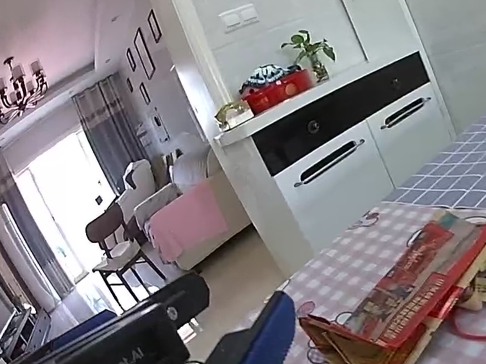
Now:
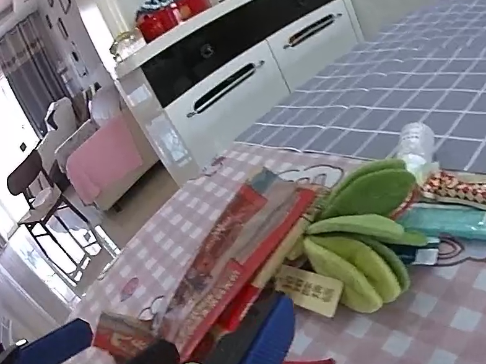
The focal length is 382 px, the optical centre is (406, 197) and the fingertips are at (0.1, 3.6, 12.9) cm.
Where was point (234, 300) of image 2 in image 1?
[442, 298]
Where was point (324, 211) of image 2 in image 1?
out of view
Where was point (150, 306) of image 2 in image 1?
[336, 319]
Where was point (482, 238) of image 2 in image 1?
out of view
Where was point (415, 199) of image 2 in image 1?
out of view
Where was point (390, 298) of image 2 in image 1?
out of view
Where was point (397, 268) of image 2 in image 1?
out of view
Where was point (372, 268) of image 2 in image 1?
out of view
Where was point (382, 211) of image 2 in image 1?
out of view
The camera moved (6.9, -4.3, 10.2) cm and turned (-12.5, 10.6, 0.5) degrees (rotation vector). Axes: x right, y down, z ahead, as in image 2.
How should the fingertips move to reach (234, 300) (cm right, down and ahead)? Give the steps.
In image 1: (442, 298)
Lens distortion: too large to triangulate
Estimated depth: about 18.6 cm
Right of the camera: about -9.3 cm
Down from the camera: about 5.6 cm
Offset = (right, down, depth) - fingertips = (-9.3, 5.6, 18.6) - (0.1, 3.6, 12.9) = (-9.4, 2.0, 5.7) cm
If I closed now, would that point be between the fingertips? no
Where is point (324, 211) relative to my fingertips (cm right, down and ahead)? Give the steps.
In image 1: out of view, so can't triangulate
Estimated depth: about 21.0 cm
Right of the camera = (x - centre x) * depth / focal length = (324 - 406) * 21.0 / 382 = -4.5 cm
Down from the camera = (y - centre y) * depth / focal length = (211 - 197) * 21.0 / 382 = 0.8 cm
Offset = (right, down, depth) - fingertips = (-4.5, 0.8, 21.0) - (0.1, 3.6, 12.9) = (-4.6, -2.8, 8.1) cm
If I closed now, would that point be between the fingertips? no
